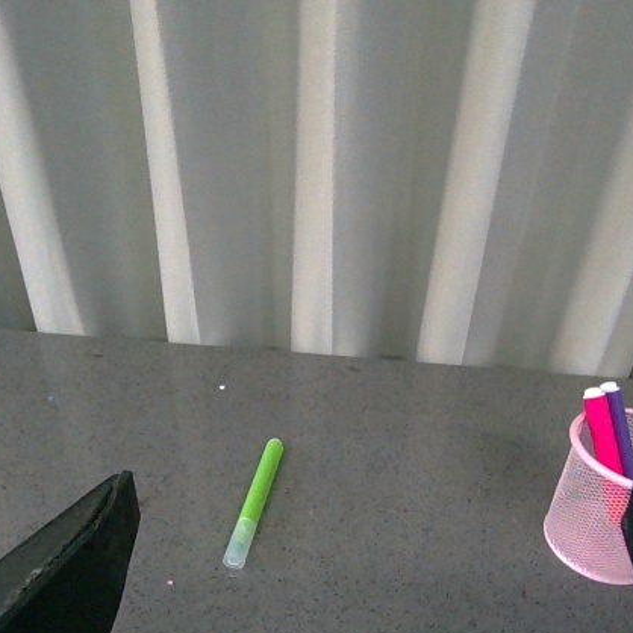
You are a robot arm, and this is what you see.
Along the hand's own axes, what displacement gets it to the green marker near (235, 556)?
a. 7 cm left, 26 cm up, 23 cm forward b. 7 cm right, 26 cm down, 23 cm forward c. 7 cm right, 26 cm up, 23 cm forward d. 7 cm left, 26 cm down, 23 cm forward
d. 7 cm left, 26 cm down, 23 cm forward

